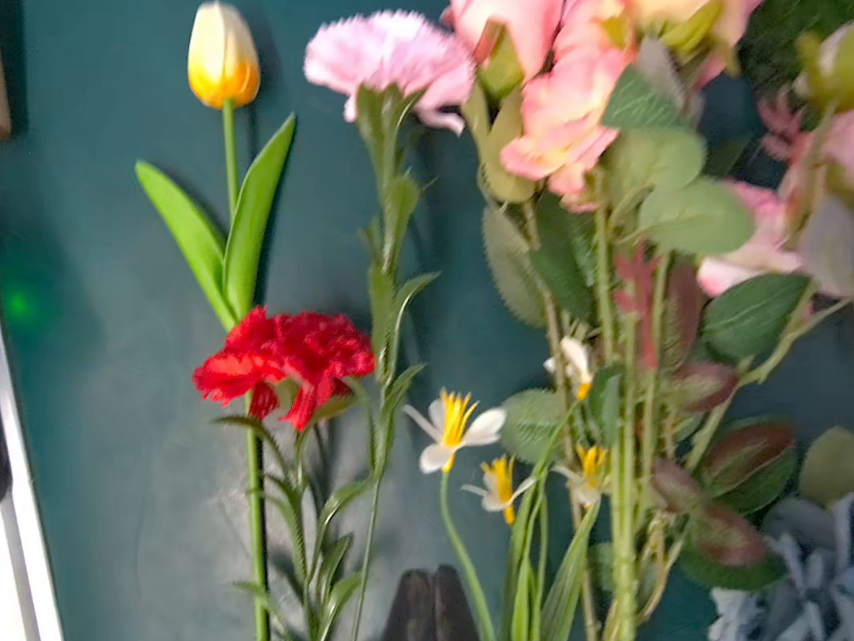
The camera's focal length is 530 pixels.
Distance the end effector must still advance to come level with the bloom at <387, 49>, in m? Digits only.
0.173
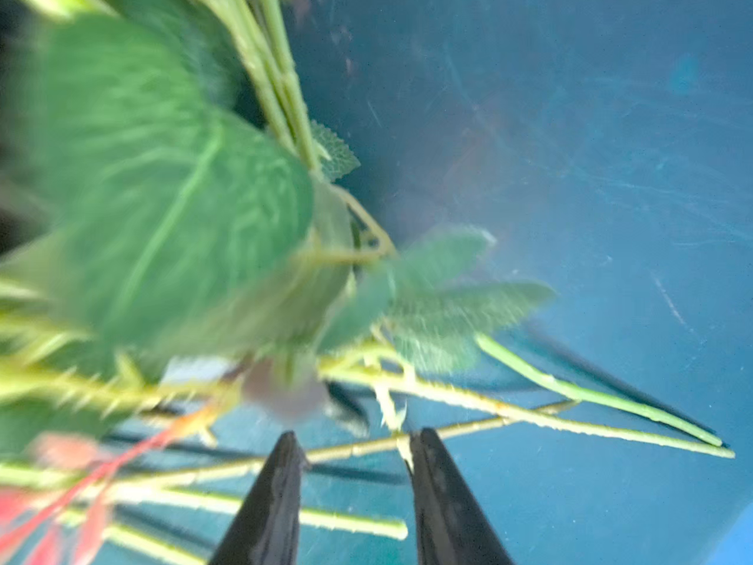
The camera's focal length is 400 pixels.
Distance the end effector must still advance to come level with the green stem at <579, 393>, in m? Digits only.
0.090
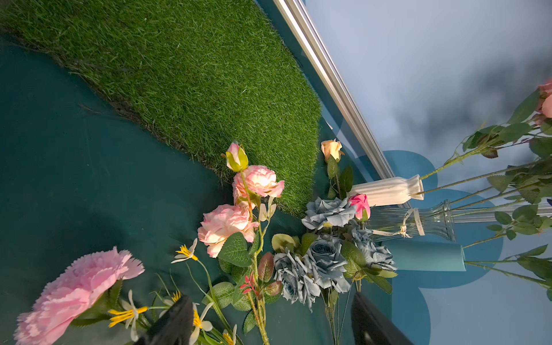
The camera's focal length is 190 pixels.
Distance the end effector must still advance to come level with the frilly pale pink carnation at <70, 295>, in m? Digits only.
0.021
